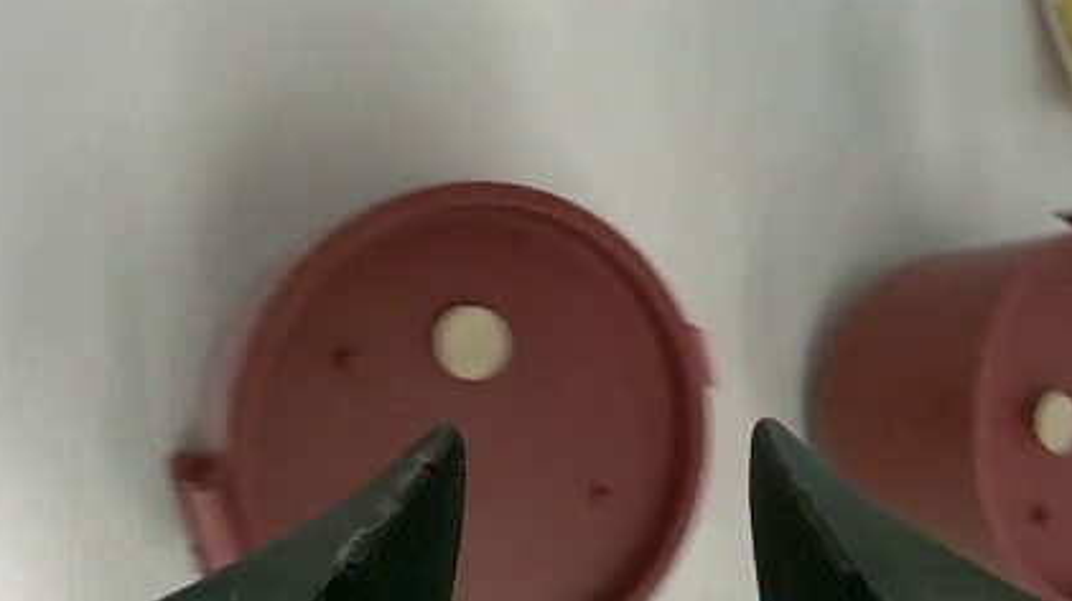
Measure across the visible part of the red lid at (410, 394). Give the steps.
Physical size ≈ 14.2 cm
Endpoints: (259, 311), (679, 541)
Apparent size = √((679 - 259)² + (541 - 311)²) = 479 px
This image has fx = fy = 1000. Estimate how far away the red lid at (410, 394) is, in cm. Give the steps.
Depth = focal length × physical size / apparent size = 1000 × 14.2 / 479 = 29.6 cm
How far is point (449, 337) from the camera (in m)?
0.28
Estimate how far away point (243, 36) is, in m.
0.32
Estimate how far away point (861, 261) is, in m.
0.44
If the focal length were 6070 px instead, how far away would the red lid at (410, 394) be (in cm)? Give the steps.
Depth = focal length × physical size / apparent size = 6070 × 14.2 / 479 = 179.9 cm
